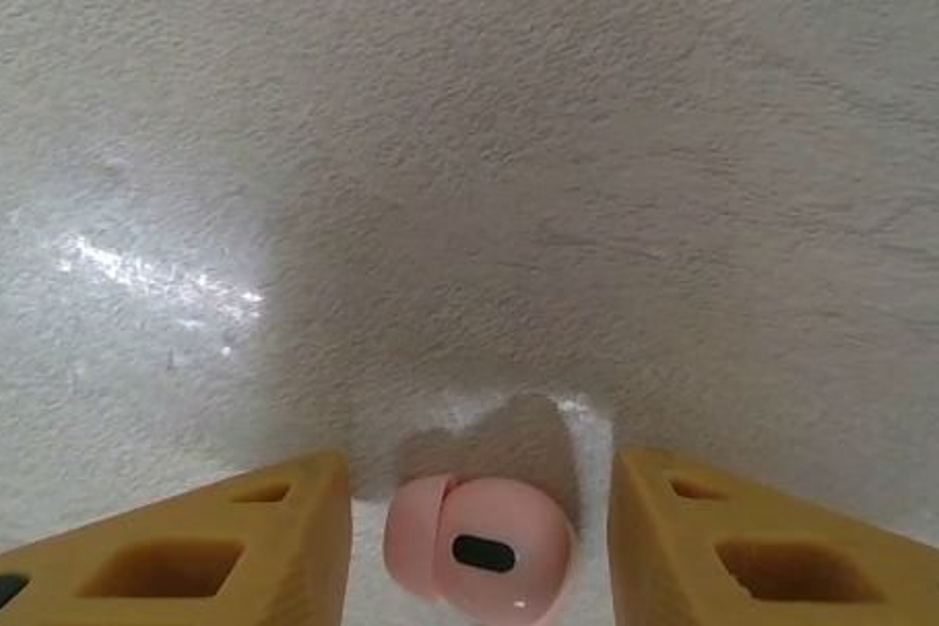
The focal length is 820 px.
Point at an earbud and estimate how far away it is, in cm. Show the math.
Location: (477, 546)
Endpoints: (444, 599), (562, 512)
Apparent span = √((562 - 444)² + (599 - 512)²) = 147 px
True span ≈ 1.6 cm
Distance = focal length · true span / apparent span = 820 · 1.6 / 147 = 8.9 cm
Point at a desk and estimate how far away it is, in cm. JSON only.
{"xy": [481, 13], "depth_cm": 7.8}
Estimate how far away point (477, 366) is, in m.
0.091
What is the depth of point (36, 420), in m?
0.101
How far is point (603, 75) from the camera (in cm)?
7.9
